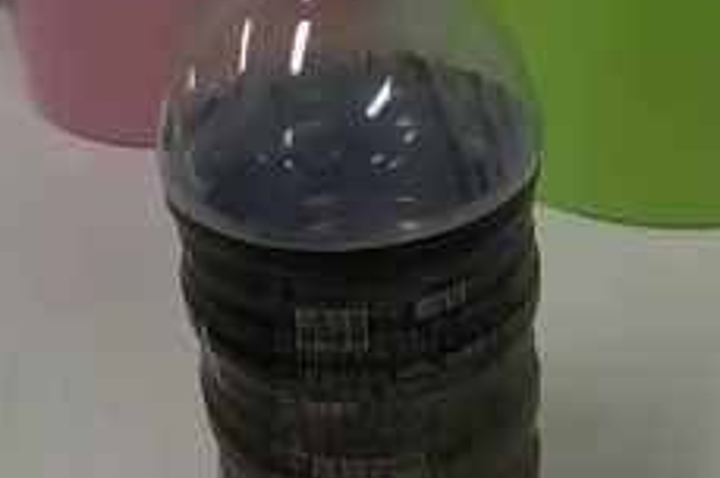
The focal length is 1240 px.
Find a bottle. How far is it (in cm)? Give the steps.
Position in the image: (347, 177)
Opposite edges: (180, 229), (532, 229)
Size in the image = 532 - 180 = 352 px
Real size ≈ 6.1 cm
Distance = focal length × real size / size in the image = 1240 × 6.1 / 352 = 21.5 cm
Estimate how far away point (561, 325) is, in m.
0.364
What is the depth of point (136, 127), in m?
0.466
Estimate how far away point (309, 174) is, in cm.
19.8
